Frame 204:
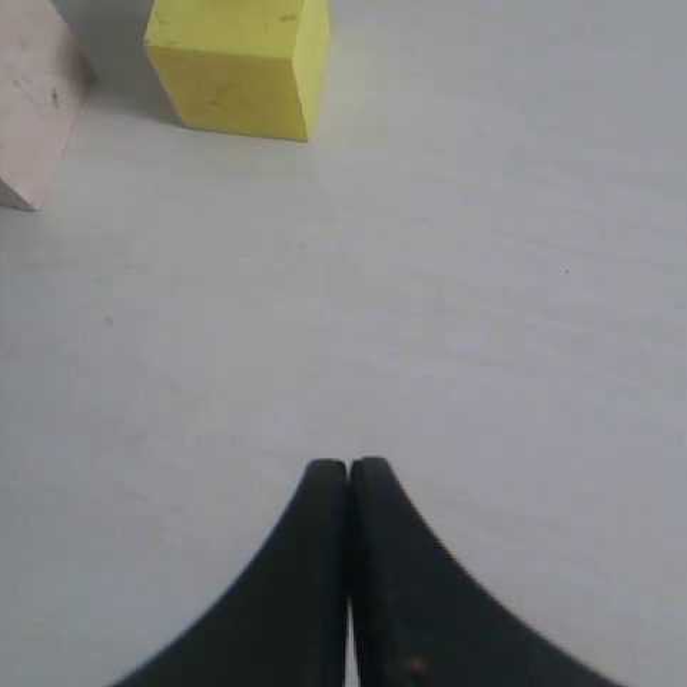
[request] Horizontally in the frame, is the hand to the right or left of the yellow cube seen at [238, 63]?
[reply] right
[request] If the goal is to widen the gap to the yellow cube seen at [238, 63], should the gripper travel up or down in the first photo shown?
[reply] down
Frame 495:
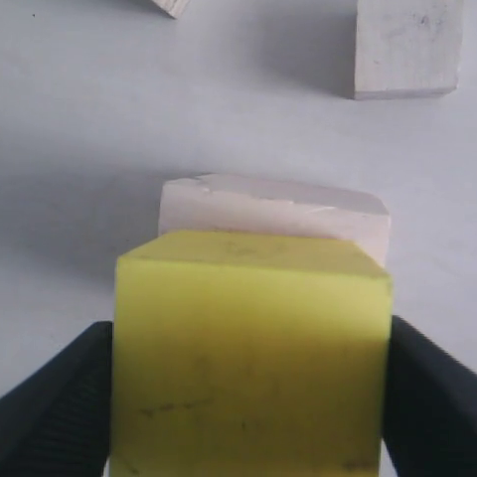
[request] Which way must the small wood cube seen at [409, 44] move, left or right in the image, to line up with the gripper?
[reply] left
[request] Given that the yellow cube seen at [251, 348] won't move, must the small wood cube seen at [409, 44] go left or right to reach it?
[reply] left
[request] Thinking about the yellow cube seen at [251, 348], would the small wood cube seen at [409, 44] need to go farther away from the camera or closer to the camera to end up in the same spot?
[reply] closer
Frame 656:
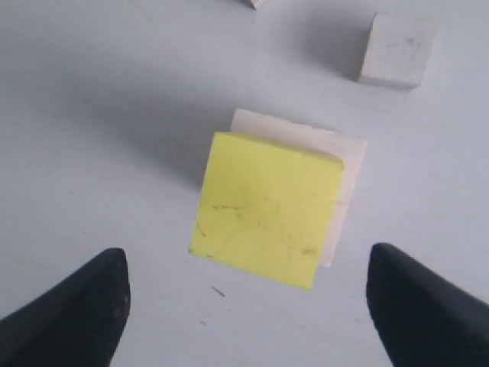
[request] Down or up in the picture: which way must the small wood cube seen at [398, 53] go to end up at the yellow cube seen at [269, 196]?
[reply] down
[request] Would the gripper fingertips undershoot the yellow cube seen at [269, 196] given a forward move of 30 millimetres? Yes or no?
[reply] yes
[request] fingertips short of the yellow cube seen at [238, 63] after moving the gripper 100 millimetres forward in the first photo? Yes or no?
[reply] yes
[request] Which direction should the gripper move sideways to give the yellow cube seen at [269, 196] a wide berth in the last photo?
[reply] left
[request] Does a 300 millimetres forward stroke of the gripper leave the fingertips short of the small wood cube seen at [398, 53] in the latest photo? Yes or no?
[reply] no
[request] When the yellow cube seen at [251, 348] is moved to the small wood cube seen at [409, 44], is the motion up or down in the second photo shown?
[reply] up
